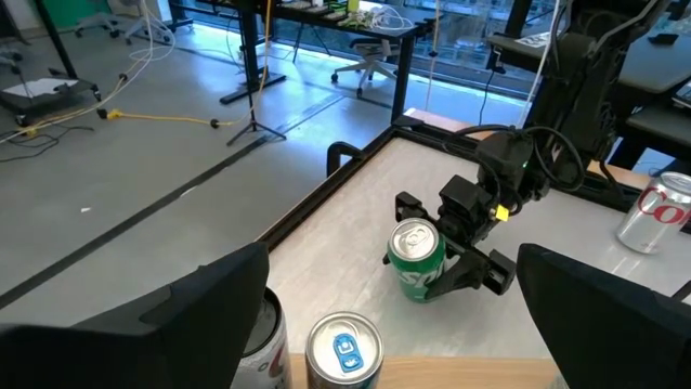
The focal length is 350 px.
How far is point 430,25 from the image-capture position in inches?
84.85

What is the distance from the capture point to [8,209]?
1.788 m

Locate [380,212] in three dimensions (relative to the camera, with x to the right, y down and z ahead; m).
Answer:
(0.061, 0.032, 0.604)

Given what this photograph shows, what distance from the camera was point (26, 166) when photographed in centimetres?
207.7

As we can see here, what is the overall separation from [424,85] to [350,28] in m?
1.352

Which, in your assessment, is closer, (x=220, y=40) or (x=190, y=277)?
(x=190, y=277)

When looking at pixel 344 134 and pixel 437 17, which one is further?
pixel 344 134

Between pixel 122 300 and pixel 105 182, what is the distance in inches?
35.81

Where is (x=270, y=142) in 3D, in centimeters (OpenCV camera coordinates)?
(-51.2, -35.4, 239.7)

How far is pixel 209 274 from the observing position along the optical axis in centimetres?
8.2

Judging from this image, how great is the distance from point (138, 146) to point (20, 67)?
1.860 metres

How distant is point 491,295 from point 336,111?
98.18 inches

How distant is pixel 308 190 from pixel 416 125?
1.241 metres

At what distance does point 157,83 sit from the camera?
305.4 cm

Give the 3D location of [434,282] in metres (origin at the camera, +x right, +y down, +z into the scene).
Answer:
(0.105, 0.103, 0.409)

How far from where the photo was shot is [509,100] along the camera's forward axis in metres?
3.018

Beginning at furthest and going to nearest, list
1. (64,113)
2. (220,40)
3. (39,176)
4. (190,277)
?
(220,40) > (64,113) > (39,176) > (190,277)

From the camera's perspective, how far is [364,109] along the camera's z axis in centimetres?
286.0

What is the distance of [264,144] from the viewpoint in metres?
2.369

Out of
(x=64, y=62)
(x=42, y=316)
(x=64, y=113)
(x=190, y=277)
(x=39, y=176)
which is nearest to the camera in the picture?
(x=190, y=277)

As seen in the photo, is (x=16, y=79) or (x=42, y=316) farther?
(x=16, y=79)

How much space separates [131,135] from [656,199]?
272.2cm

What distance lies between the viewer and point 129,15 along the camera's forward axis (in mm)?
4150
